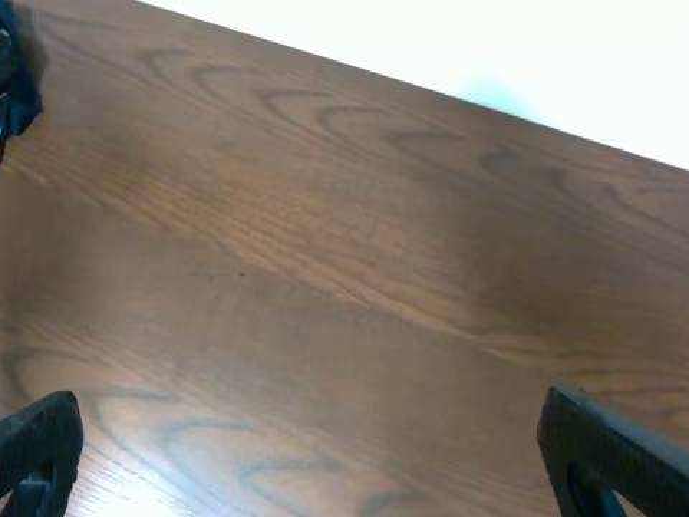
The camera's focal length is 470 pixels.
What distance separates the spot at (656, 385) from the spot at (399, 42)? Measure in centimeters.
about 53.7 centimeters
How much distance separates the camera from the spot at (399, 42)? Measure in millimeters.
about 649 millimeters
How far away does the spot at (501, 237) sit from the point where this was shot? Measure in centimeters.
about 62.6 centimeters
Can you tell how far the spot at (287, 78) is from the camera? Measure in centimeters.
about 69.1 centimeters
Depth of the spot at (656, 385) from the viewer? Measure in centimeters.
about 57.2 centimeters
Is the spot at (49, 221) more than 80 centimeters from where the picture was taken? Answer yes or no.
no
